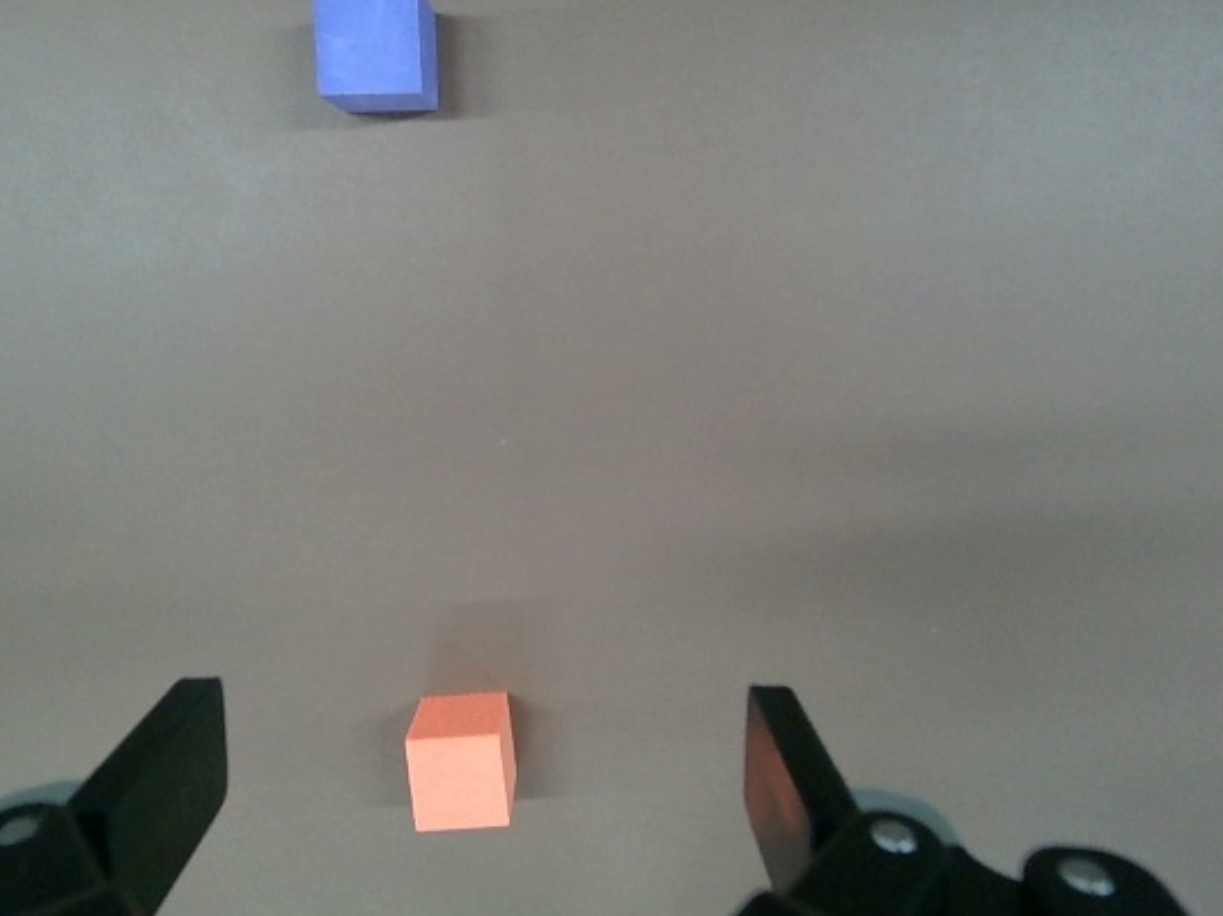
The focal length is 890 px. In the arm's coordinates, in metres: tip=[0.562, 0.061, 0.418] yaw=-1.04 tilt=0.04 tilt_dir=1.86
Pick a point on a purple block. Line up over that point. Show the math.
Purple block: pixel (375, 47)
Going straight down, the gripper lands at: (553, 400)
Gap right in the image ~ -0.095 m
Gap up in the image ~ 0.209 m
Image right, in the arm's axes = (cos(yaw), sin(yaw)) = (cos(-1.04), sin(-1.04)) = (0.506, -0.862)
Image up, in the arm's axes = (-sin(yaw), cos(yaw)) = (0.862, 0.506)
Move = gap right * image right + gap up * image up = -0.095 * (0.506, -0.862) + 0.209 * (0.862, 0.506) = (0.132, 0.188) m
Goal = tip + move = (0.562, 0.061) + (0.132, 0.188) = (0.694, 0.249) m
Distance to move = sqrt(0.132**2 + 0.188**2) = 0.230 m
Lined up before moving (within 0.02 m)? 0.230 >= 0.02, so no
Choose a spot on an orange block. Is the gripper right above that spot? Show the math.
Orange block: pixel (460, 761)
Going straight down, the gripper lands at: (553, 400)
Gap right in the image ~ -0.059 m
Gap up in the image ~ -0.218 m
Image right, in the arm's axes = (cos(yaw), sin(yaw)) = (cos(-1.04), sin(-1.04)) = (0.506, -0.862)
Image up, in the arm's axes = (-sin(yaw), cos(yaw)) = (0.862, 0.506)
Move = gap right * image right + gap up * image up = -0.059 * (0.506, -0.862) + (-0.218) * (0.862, 0.506) = (-0.218, -0.059) m
Goal = tip + move = (0.562, 0.061) + (-0.218, -0.059) = (0.344, 0.002) m
Distance to move = sqrt((-0.218)**2 + (-0.059)**2) = 0.226 m
Lined up (within 0.02 m)? 0.226 >= 0.02, so no
